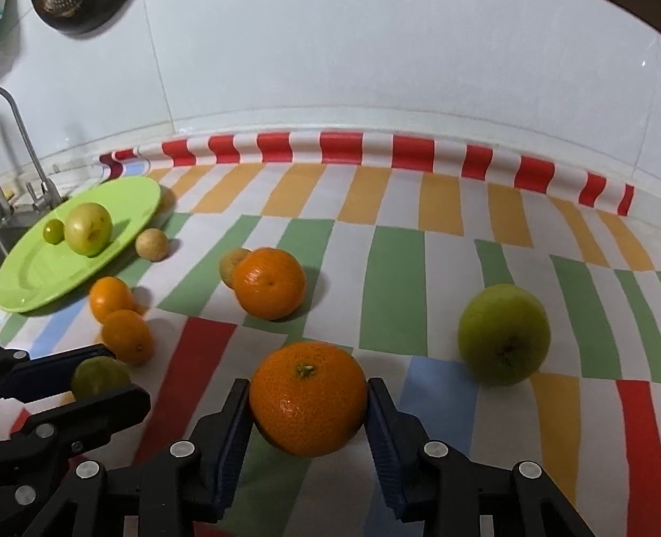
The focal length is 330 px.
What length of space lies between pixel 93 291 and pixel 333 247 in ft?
0.576

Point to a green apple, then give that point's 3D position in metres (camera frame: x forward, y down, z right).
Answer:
(503, 332), at (0.131, 0.027, 0.078)

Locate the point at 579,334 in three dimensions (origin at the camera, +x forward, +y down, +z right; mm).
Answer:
(169, 38, 167)

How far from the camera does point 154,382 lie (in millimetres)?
160

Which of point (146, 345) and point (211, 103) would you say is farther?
point (211, 103)

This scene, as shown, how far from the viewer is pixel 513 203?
28.6 cm

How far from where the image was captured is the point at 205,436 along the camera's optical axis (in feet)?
0.260

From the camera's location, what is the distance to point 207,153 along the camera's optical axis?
1.224 feet

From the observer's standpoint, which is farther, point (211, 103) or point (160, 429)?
point (211, 103)

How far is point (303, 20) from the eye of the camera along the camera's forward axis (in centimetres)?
26.7

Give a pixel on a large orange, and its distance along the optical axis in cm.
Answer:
(307, 399), 9.3 cm

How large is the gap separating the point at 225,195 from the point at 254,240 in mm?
92

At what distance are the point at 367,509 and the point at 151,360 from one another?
14.7cm

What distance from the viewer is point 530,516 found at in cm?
4.6

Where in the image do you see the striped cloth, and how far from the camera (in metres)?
[398,273], 0.218 metres

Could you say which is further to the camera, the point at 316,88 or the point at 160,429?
the point at 316,88

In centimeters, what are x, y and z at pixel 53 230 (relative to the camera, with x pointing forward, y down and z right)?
(27.0, -5.1, -30.7)

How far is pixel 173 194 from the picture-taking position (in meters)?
0.332

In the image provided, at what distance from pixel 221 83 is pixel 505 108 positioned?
316 mm

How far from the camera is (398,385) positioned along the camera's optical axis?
15.6 cm
